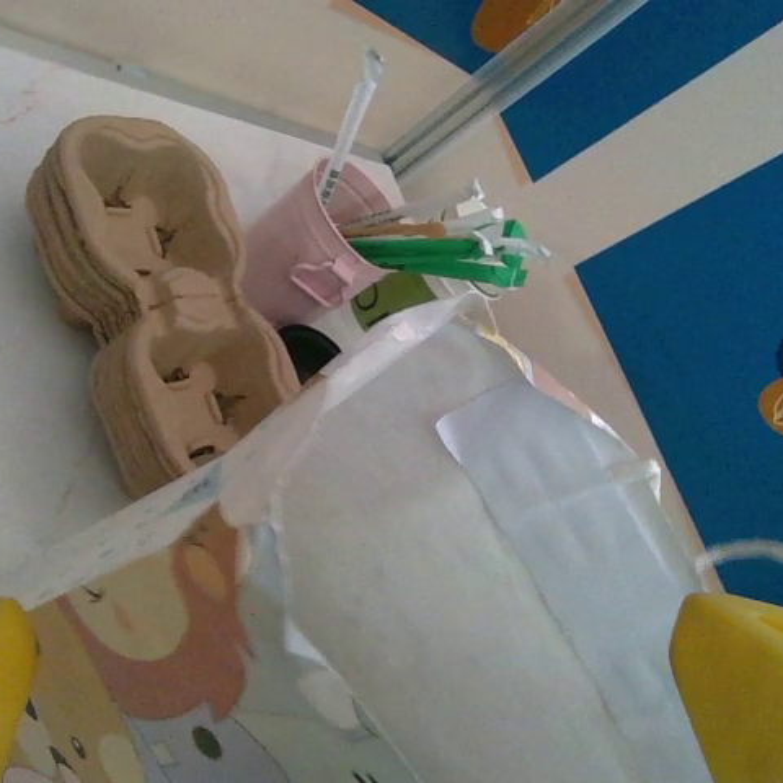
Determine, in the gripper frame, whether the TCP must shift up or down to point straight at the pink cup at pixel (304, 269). down
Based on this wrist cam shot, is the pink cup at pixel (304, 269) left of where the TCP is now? Yes
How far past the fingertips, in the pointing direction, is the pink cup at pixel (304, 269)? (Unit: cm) 35.7
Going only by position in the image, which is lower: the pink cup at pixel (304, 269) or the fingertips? The fingertips
